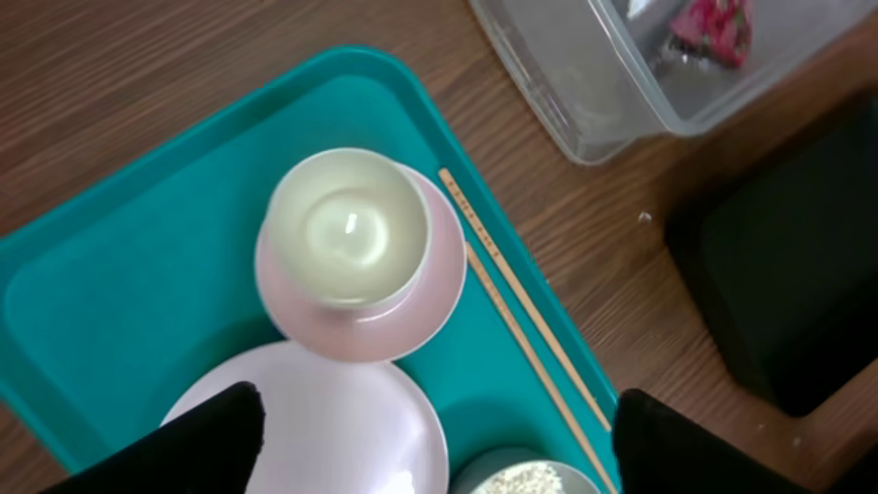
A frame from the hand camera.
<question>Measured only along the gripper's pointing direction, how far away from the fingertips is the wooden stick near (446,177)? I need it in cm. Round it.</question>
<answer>It's 23 centimeters.</answer>
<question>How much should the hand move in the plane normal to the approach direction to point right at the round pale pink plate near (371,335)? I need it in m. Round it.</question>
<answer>The gripper should go 0.04 meters left and 0.09 meters down.</answer>
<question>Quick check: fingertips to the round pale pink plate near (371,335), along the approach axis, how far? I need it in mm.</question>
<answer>Looks like 146 millimeters.</answer>
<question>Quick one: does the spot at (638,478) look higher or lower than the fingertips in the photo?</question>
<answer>The spot at (638,478) is lower in the photo.</answer>
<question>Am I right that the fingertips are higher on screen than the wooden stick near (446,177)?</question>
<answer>No.</answer>
